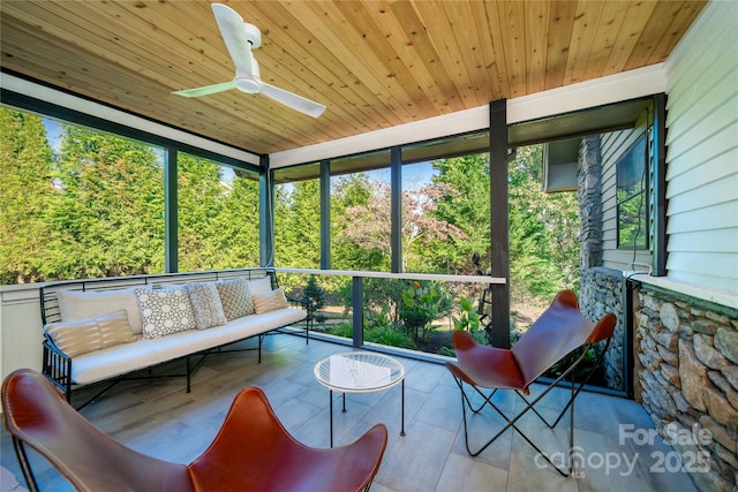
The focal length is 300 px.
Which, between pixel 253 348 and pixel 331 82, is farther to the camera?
pixel 253 348

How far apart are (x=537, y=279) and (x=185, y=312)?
5.41m

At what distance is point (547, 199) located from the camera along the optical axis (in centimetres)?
618

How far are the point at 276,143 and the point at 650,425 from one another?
16.3 feet

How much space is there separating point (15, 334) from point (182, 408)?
1.55 meters

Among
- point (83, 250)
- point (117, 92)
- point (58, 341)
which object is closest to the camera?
point (58, 341)

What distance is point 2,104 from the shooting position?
2.57 m

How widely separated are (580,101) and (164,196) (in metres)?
4.69

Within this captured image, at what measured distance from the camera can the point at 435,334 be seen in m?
3.77

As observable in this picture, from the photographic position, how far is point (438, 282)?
3674 mm

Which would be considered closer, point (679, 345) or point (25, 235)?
point (679, 345)

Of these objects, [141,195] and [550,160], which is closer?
[141,195]

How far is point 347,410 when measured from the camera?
96.1 inches

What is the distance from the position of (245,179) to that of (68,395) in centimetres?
353

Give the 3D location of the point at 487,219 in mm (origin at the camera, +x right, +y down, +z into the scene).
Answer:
(1803, -405, 4582)

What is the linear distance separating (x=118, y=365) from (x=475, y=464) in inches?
103

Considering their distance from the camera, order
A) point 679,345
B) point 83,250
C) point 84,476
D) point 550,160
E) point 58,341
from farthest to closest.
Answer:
1. point 550,160
2. point 83,250
3. point 58,341
4. point 679,345
5. point 84,476

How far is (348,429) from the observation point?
7.20 ft

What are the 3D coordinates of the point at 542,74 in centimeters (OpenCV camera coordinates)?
(150, -149, 260)

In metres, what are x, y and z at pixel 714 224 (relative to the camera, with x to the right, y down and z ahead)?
(2.00, -0.13, 1.74)

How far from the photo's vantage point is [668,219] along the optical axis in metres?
2.36

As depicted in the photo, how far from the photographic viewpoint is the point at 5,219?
2953 mm

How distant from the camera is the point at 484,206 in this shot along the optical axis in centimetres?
468
